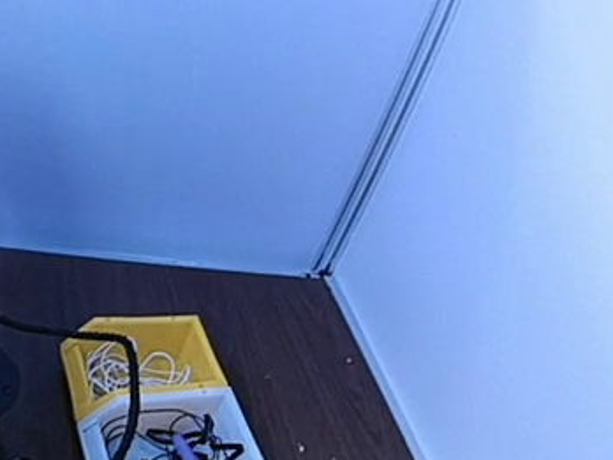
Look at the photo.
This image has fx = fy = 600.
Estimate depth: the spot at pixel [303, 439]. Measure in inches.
The depth is 30.5 inches.
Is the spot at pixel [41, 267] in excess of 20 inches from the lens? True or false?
true
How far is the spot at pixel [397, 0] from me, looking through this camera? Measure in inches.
Maybe 34.5 inches.
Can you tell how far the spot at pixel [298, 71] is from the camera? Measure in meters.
Close to 0.894 meters.
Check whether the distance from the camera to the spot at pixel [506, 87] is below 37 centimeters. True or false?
false
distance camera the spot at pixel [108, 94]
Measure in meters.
0.805 meters, roughly.
